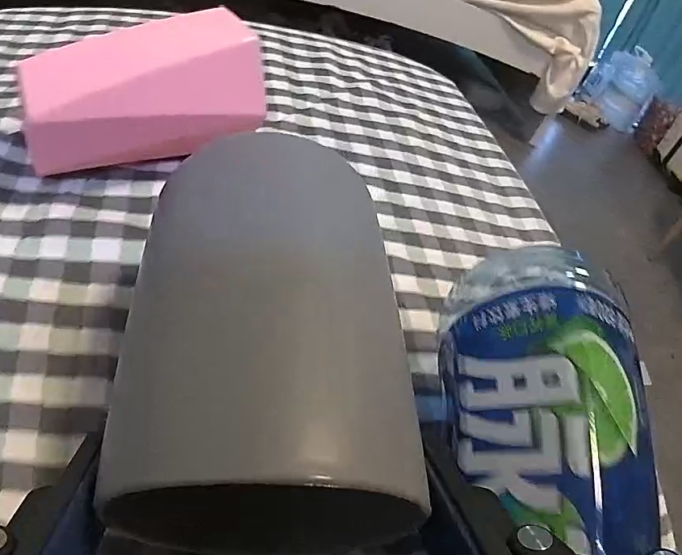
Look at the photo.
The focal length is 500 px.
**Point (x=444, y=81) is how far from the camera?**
15.1 inches

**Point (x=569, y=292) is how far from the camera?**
5.2 inches

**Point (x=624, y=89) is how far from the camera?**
85.6 inches

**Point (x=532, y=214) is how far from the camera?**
11.3 inches

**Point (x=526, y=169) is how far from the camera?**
59.0 inches

